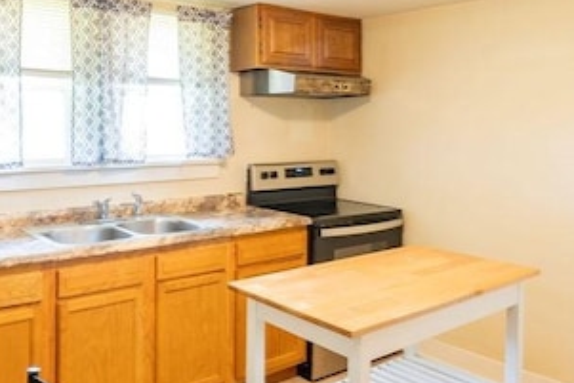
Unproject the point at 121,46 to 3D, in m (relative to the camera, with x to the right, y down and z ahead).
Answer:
(-0.94, -0.82, 3.03)

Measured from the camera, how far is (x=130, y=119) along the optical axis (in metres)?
3.14

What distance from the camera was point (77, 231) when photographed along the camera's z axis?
9.59 feet

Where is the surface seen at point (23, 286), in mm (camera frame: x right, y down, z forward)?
(-1112, 396, 2314)

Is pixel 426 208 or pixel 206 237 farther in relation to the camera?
pixel 426 208

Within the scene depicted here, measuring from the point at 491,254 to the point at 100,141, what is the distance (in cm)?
235

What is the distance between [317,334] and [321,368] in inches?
71.8

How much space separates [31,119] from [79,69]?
365 millimetres

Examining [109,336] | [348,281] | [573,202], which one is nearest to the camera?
[348,281]

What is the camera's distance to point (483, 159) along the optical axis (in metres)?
3.48

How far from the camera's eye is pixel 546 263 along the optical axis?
329cm

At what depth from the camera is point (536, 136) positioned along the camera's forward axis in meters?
3.24

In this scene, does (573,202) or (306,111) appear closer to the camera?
(573,202)

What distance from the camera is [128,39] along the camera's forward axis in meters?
3.06

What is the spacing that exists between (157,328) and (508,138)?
2.20 metres

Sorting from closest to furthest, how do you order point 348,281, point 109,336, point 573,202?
1. point 348,281
2. point 109,336
3. point 573,202

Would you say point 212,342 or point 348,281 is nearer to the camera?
point 348,281

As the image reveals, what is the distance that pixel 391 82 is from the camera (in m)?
3.87

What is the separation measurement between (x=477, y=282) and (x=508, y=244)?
146cm

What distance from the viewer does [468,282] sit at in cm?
209

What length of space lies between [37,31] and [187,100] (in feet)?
3.19

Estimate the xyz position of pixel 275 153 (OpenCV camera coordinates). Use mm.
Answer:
(-96, -282, 3985)

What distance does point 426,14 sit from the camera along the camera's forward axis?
3643 mm
